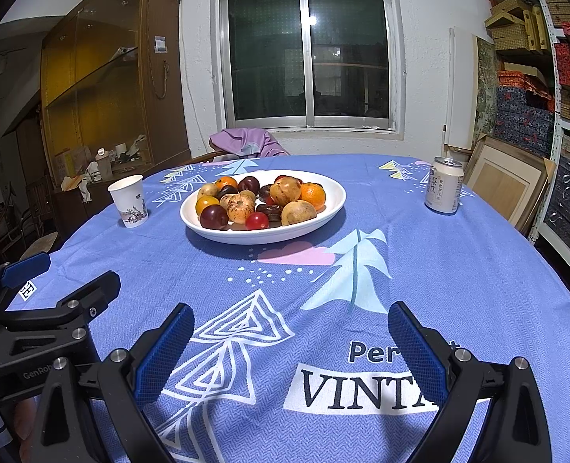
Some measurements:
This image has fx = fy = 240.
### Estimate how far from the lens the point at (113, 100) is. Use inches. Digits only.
48.5

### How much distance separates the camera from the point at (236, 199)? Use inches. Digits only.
12.6

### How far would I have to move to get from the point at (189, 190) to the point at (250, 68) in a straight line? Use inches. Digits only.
50.6

